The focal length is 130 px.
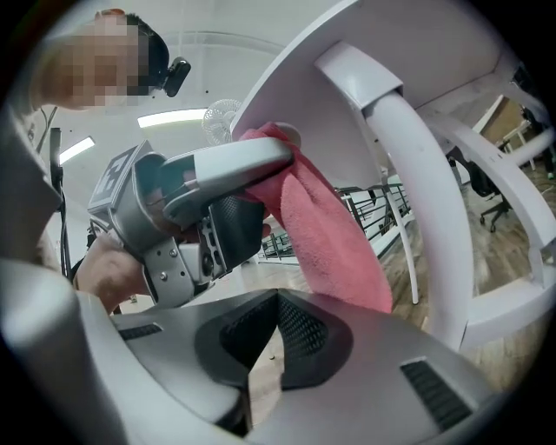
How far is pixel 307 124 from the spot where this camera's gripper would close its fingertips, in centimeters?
17.9

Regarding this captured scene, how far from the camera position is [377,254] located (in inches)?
52.69

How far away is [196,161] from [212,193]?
0.102 ft

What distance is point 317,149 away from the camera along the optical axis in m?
0.192

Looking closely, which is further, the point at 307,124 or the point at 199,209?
the point at 307,124

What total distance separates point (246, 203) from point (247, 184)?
25 mm

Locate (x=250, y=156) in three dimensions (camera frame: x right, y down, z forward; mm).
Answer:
(-22, -53, 101)

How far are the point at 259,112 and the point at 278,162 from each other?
60 mm

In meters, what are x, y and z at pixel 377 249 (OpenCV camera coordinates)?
(1.365, 0.390, 1.497)

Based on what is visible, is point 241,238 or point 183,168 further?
point 241,238

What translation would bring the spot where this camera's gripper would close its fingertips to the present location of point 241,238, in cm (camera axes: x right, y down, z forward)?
(-2.9, -3.4, 2.6)

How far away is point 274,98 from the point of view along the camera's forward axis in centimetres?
9.7

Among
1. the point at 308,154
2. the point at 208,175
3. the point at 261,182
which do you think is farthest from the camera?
the point at 308,154

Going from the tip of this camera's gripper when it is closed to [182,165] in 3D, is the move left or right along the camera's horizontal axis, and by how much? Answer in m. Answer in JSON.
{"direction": "left", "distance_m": 0.075}

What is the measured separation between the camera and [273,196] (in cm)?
12.1

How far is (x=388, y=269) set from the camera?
3.254ft

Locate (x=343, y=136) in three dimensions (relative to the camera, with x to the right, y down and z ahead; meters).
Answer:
(0.105, -0.131, 0.172)

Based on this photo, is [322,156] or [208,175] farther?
[322,156]

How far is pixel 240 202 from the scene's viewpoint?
13.1 cm

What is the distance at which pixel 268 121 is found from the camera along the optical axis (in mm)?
120

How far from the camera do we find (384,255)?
1354 mm

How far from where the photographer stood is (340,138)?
17.6 centimetres

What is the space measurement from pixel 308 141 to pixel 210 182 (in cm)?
14.9

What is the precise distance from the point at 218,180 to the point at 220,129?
295mm

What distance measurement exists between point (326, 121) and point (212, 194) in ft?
0.526

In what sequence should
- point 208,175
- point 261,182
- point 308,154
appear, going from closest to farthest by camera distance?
point 208,175 < point 261,182 < point 308,154
